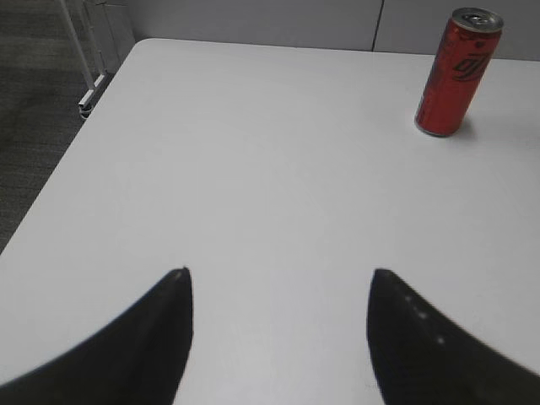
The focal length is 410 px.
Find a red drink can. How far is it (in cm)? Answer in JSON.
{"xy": [473, 31], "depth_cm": 42.8}
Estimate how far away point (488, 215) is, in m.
0.449
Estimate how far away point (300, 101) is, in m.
0.583
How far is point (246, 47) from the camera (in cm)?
67.9
